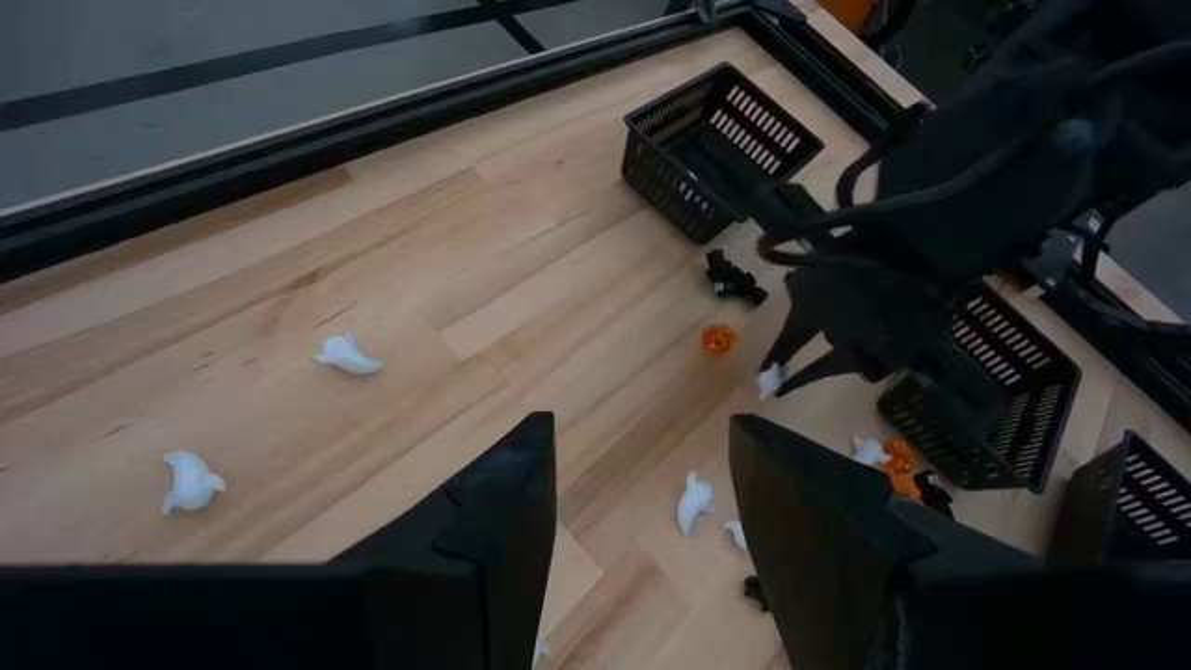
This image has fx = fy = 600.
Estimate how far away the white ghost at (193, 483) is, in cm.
26.7
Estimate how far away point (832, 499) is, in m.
0.07
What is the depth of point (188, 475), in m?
0.26
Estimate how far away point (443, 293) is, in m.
0.36
